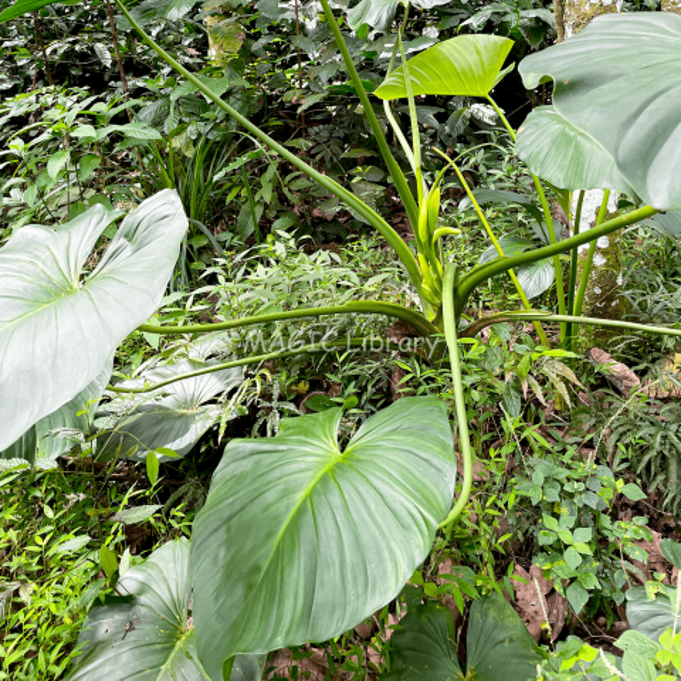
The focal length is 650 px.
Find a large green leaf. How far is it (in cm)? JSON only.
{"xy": [166, 410], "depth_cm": 144.5}
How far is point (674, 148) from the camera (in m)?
0.840
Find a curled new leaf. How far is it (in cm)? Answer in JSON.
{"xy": [451, 68], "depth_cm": 155.3}
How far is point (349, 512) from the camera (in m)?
0.955
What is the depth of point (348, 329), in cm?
160.4
